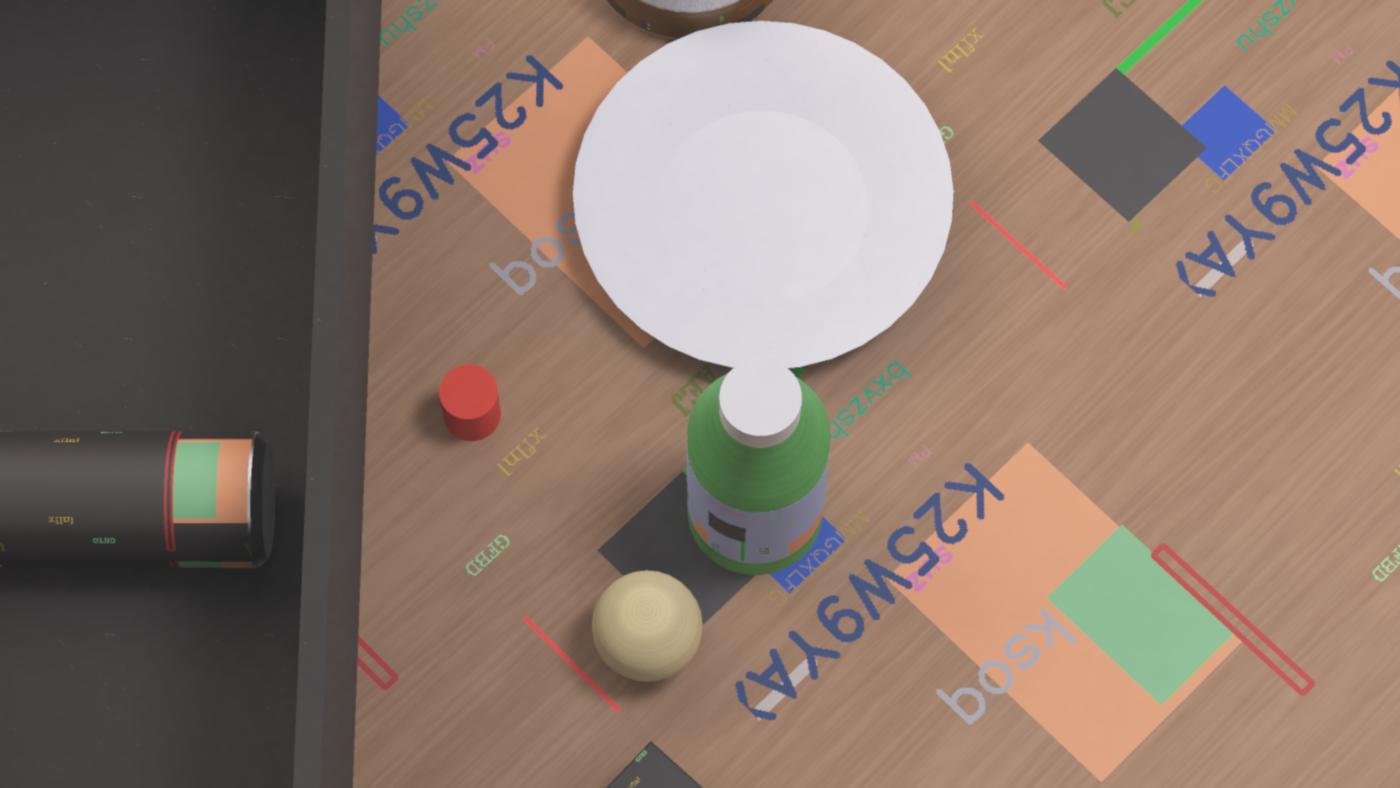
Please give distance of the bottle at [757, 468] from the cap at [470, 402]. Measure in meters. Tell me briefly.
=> Around 0.15 m, point to point.
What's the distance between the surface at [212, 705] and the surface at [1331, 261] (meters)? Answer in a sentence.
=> I'd say 0.49 m.
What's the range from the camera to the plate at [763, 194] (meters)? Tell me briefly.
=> 1.50 m or so.
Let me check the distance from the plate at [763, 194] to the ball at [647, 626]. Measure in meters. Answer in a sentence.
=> The distance is about 0.21 m.
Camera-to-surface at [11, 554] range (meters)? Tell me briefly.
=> Roughly 1.41 m from the viewpoint.
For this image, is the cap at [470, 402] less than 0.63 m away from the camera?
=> No.
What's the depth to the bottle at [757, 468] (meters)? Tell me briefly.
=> Estimated at 1.36 m.
